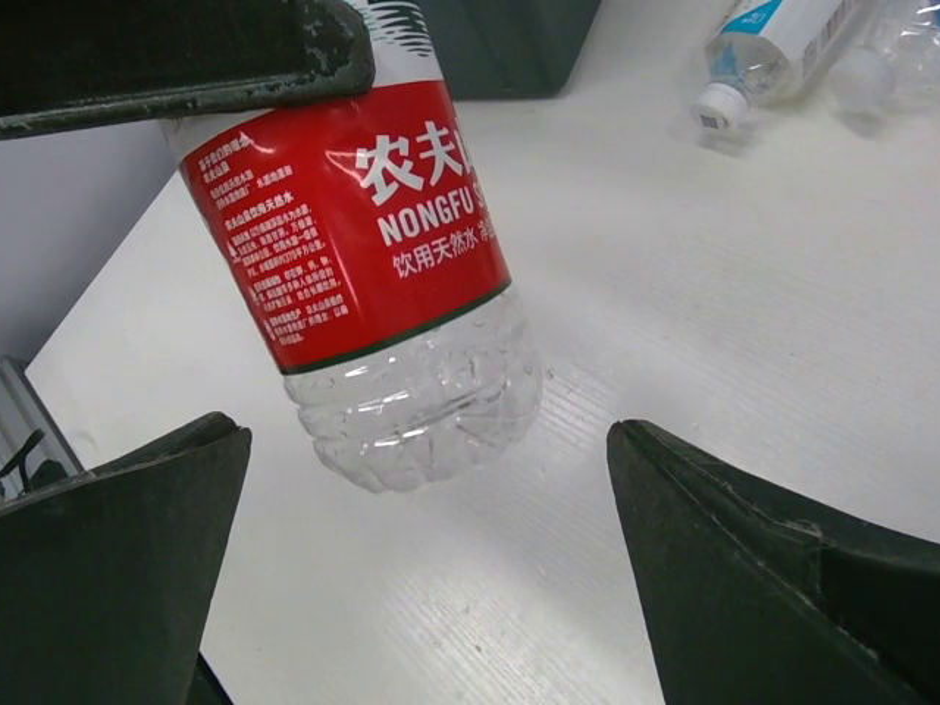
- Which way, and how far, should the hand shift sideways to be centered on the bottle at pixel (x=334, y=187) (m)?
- left by 0.018 m
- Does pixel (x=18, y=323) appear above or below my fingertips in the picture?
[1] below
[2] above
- 2
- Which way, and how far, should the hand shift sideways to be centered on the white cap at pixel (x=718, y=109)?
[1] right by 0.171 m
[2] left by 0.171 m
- 1
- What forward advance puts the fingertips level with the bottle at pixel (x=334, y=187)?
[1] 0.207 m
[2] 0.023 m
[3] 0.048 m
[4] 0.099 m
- 2
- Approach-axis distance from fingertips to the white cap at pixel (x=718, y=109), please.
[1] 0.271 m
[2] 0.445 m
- 1
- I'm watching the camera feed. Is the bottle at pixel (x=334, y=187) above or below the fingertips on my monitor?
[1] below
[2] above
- 2
